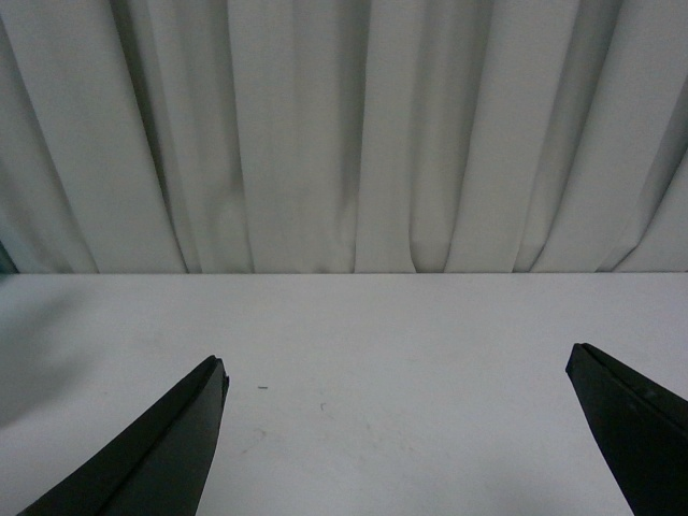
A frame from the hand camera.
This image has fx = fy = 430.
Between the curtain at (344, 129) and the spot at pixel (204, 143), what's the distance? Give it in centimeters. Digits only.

16.8

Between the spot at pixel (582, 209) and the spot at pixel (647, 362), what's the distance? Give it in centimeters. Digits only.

19.5

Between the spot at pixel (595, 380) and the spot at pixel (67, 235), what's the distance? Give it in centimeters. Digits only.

67.6

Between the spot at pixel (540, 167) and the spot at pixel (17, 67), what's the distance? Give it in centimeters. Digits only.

61.0

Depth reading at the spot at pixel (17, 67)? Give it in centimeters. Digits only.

46.9

